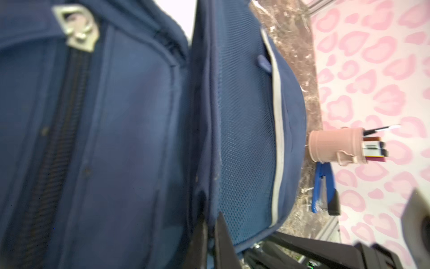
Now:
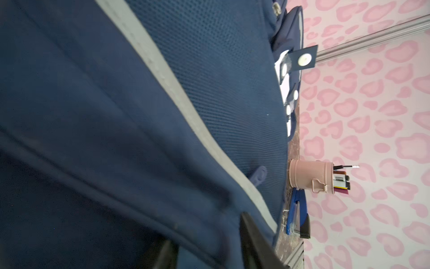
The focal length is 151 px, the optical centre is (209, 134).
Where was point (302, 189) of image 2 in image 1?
[328, 163]
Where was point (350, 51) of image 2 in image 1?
out of view
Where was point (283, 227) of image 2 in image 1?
[307, 207]
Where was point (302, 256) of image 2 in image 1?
[337, 227]
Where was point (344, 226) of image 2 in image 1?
[385, 193]
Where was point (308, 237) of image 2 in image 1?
[338, 213]
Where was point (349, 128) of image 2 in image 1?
[386, 77]
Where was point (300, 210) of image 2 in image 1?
[327, 186]
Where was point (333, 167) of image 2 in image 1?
[363, 133]
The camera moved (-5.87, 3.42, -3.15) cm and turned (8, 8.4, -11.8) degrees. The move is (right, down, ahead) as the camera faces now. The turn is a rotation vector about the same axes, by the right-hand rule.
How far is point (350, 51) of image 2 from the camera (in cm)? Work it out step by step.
Same point in image 1: out of view, so can't triangulate
Depth by eye ≈ 61.6 cm
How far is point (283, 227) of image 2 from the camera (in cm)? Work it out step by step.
Same point in image 1: (307, 207)
Lens distortion: small, but non-square pixels can throw off triangulation
Depth by eye ≈ 45.9 cm
